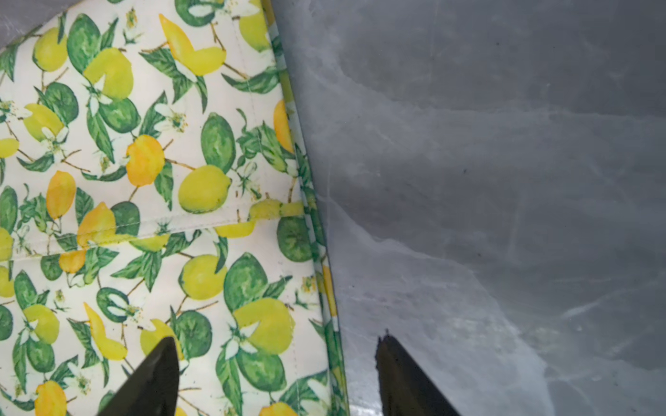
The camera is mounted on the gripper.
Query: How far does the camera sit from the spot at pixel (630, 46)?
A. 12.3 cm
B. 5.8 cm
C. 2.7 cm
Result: A.
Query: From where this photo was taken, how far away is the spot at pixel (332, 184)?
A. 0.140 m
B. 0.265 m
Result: A.
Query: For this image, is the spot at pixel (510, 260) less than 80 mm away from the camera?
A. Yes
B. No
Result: B.
